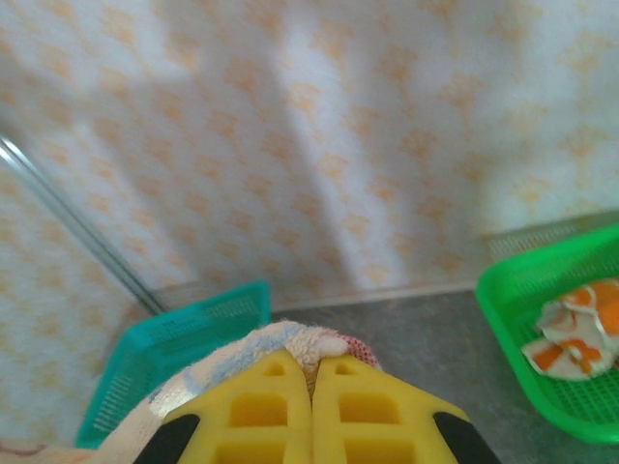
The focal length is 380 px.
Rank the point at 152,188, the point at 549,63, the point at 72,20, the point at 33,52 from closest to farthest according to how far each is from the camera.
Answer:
1. the point at 549,63
2. the point at 72,20
3. the point at 33,52
4. the point at 152,188

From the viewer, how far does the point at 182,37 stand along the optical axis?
53.5 cm

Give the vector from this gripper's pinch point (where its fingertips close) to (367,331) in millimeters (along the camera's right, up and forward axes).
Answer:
(98, -153, 602)

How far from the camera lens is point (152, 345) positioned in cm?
81.7

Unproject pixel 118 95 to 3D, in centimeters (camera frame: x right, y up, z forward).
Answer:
(-31.9, 21.8, 61.3)

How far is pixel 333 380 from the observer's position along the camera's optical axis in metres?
0.075

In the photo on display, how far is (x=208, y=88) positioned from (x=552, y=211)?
57.4 centimetres

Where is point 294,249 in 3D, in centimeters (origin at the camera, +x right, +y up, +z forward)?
(-3.8, -4.2, 75.9)

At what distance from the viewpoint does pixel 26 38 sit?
57.8 cm

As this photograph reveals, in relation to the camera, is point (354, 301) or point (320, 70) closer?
point (320, 70)

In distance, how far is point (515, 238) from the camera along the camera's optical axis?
25.24 inches

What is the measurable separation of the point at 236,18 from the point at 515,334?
61.1 cm

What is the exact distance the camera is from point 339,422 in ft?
0.201

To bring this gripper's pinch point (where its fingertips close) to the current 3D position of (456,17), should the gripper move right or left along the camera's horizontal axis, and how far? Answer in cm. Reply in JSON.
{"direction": "right", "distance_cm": 17.5}

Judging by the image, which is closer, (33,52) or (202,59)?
(202,59)

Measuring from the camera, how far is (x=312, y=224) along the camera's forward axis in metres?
0.710

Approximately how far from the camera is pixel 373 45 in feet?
1.628

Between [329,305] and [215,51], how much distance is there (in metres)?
0.510

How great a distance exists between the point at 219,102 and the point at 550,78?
1.525ft

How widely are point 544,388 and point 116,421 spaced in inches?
27.87

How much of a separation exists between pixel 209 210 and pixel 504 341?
0.546 m

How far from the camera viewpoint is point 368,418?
7.2cm

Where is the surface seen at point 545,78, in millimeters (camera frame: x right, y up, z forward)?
(297, 193, 481)

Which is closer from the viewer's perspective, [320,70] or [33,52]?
[320,70]

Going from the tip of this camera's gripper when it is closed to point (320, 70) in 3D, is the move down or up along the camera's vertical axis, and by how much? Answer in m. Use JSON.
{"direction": "up", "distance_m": 0.258}

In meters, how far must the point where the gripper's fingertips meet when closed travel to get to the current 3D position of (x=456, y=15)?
0.499

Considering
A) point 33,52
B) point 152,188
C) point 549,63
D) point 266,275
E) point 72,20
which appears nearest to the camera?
point 549,63
